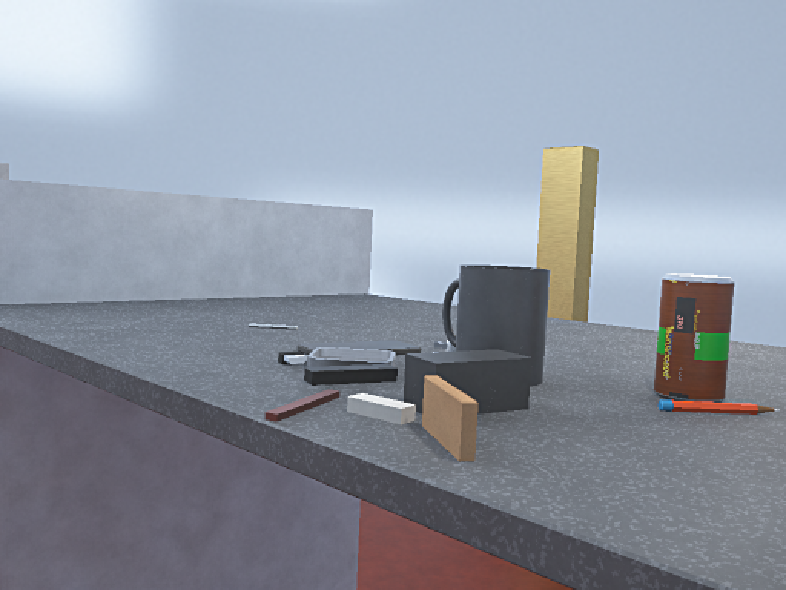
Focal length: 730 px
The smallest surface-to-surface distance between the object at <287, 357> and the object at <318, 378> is 3.0 inches.
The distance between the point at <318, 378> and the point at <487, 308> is 7.2 inches.
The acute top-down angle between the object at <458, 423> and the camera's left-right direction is 76°.
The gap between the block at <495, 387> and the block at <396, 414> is 0.7 inches.
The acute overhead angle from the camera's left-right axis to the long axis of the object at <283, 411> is 66°.
